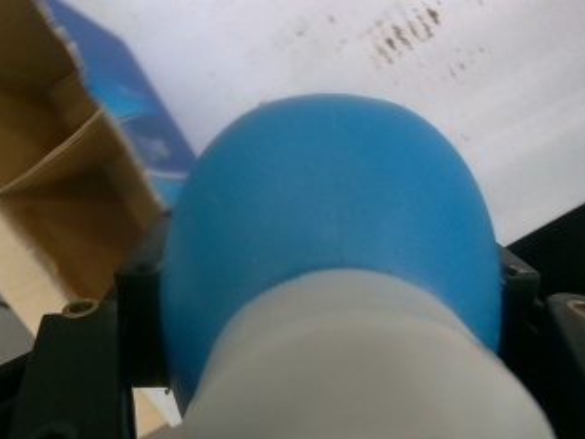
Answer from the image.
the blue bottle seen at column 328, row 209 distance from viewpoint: 0.079 m
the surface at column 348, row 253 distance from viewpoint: 0.076 m
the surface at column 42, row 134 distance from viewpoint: 0.342 m
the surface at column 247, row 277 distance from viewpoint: 0.077 m
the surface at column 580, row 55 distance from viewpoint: 0.390 m
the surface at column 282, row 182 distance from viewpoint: 0.083 m
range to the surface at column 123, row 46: 0.364 m
